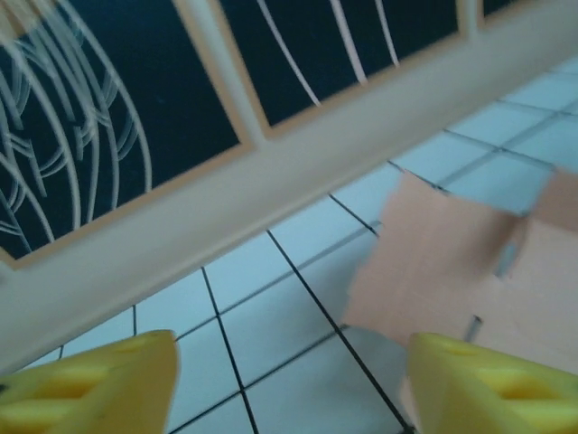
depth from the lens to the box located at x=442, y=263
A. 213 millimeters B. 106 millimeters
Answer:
A. 213 millimeters
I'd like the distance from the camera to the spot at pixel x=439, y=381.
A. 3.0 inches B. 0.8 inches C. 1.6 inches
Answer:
A. 3.0 inches
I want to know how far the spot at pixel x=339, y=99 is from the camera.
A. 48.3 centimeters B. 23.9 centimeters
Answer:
A. 48.3 centimeters
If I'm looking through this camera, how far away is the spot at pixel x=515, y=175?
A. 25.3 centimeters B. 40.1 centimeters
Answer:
B. 40.1 centimeters
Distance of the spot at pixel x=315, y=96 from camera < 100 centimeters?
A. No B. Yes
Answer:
B. Yes
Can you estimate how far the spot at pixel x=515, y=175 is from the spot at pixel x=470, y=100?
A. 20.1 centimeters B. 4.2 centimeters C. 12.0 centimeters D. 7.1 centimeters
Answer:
A. 20.1 centimeters
